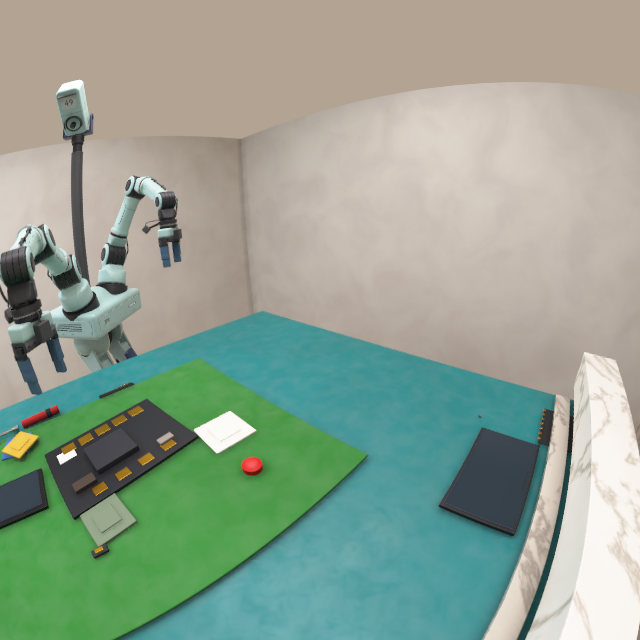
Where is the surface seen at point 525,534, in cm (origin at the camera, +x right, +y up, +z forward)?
(29.9, -31.2, 30.3)

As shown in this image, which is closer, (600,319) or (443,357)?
(600,319)

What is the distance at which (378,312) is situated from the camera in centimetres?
207.5

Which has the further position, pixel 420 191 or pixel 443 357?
pixel 443 357

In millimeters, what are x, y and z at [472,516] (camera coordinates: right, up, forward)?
(222, -286, 350)

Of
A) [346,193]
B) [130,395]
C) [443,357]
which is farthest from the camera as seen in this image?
[346,193]

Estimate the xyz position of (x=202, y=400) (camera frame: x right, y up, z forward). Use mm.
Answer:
(-275, -189, 674)

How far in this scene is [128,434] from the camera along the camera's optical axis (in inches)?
20.88

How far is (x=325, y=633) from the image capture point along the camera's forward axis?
0.727 feet

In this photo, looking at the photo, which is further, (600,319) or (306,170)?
(306,170)

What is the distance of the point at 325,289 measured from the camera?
92.10 inches

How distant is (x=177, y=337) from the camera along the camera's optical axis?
8.146 feet

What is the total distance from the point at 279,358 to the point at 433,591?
28.10 inches

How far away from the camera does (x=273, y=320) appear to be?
46.75 inches

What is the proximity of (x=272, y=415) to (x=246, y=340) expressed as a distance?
1.440 feet

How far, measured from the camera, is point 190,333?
257.6 cm

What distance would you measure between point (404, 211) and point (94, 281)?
86.26 inches

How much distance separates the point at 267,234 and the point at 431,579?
263.2 centimetres

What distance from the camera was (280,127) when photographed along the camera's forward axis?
214.1cm

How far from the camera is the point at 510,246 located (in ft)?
4.498

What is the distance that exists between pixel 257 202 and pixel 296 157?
610 mm

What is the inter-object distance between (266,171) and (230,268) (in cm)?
94.1

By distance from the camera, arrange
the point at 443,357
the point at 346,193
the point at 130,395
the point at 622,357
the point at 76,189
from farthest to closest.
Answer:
the point at 346,193
the point at 443,357
the point at 622,357
the point at 76,189
the point at 130,395
